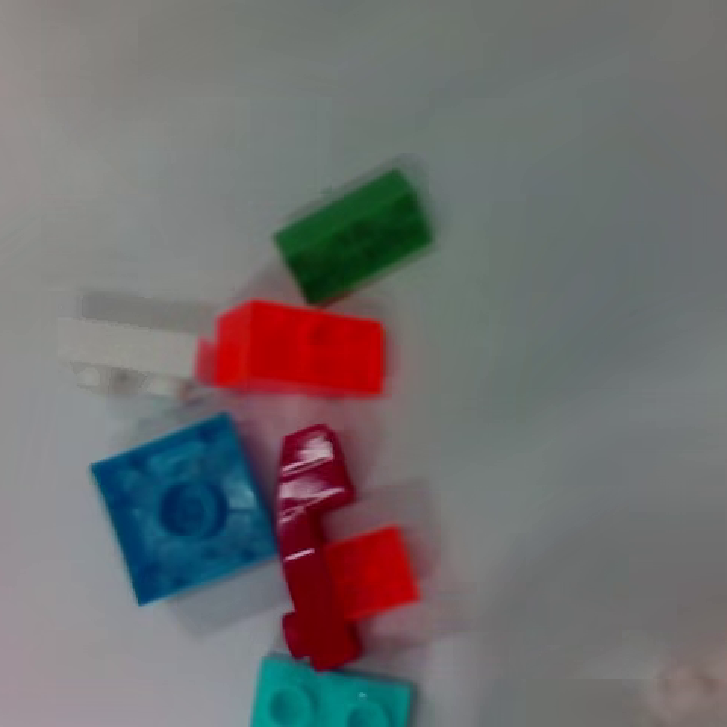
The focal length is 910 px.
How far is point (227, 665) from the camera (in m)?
0.199
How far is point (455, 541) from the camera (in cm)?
19.9
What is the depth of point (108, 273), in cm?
21.5
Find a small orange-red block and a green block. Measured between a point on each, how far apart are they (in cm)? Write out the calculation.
Small orange-red block: pixel (370, 567), depth ≈ 18.9 cm
Green block: pixel (377, 226), depth ≈ 20.0 cm
Gap in the image plane ≈ 7.2 cm
Depth gap = 20.0 - 18.9 = 1.1 cm
Distance = sqrt(gap in the image plane^2 + depth gap^2) = sqrt(7.2^2 + 1.1^2) = 7.3 cm
